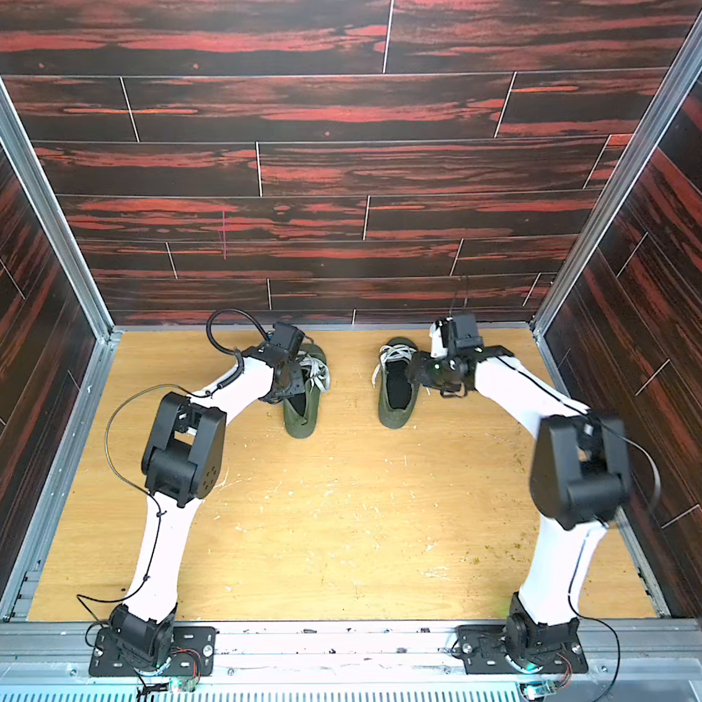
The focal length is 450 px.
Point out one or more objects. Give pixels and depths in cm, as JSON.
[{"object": "front aluminium frame rail", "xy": [257, 661], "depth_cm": 75.2}]
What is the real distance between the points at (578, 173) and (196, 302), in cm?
90.3
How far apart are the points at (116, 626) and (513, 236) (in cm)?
108.7
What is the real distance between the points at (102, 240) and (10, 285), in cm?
23.8
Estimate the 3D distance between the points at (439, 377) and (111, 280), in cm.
81.7
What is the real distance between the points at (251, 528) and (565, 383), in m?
0.867
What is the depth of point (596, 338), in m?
1.023
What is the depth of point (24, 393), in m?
0.919
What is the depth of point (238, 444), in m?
1.006
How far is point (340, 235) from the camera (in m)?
1.018
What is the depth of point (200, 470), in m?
0.593
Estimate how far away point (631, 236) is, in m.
0.916
